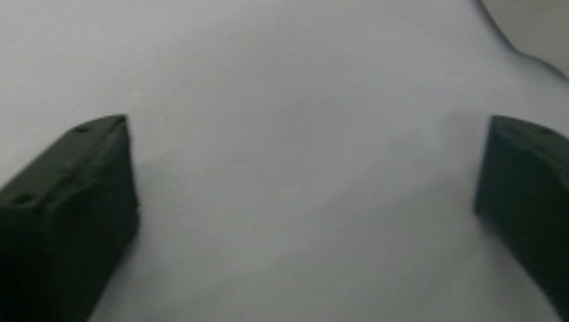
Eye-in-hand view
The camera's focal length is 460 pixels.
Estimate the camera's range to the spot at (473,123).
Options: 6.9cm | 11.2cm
11.2cm

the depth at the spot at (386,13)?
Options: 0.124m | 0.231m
0.124m

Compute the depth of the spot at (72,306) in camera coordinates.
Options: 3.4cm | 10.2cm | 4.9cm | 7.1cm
7.1cm

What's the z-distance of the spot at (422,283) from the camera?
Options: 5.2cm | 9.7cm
9.7cm

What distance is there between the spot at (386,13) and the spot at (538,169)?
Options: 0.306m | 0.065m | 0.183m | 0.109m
0.065m

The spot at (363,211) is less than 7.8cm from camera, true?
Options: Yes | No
No

